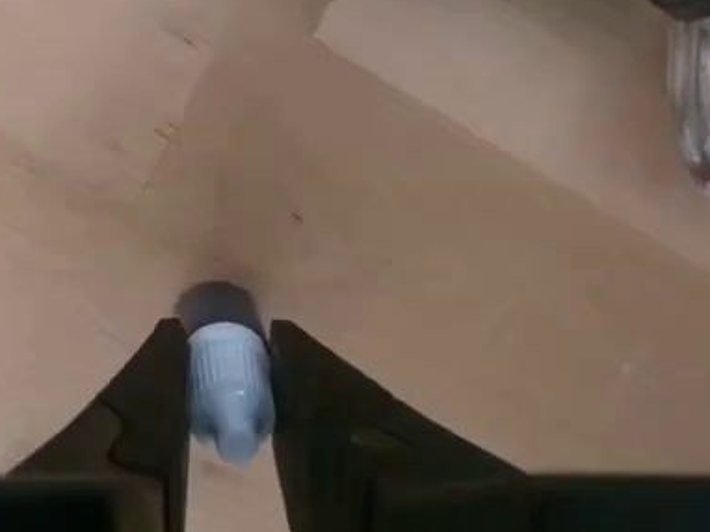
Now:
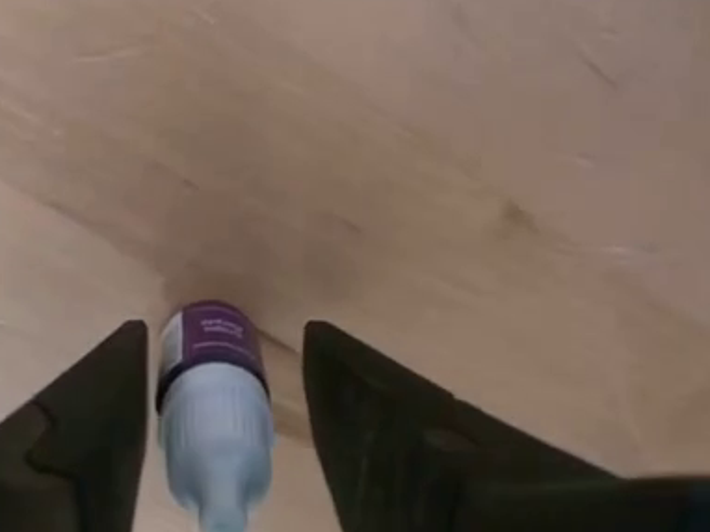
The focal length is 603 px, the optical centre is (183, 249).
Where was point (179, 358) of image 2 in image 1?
on the gripper
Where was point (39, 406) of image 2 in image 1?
on the gripper
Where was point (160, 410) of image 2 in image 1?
on the gripper
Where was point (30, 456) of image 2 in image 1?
on the gripper
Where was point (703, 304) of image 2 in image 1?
hidden
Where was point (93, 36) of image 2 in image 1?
out of view
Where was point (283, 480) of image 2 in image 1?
out of view
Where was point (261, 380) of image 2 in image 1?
on the gripper
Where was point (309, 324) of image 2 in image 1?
on the gripper
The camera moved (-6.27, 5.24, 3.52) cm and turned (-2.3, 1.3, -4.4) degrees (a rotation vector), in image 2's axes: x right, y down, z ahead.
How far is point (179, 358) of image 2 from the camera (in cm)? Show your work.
In image 1: it moves with the camera, so can't triangulate
Estimated depth ≈ 9.6 cm
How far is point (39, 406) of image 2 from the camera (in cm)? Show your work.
In image 1: it moves with the camera, so can't triangulate
Estimated depth ≈ 7.0 cm
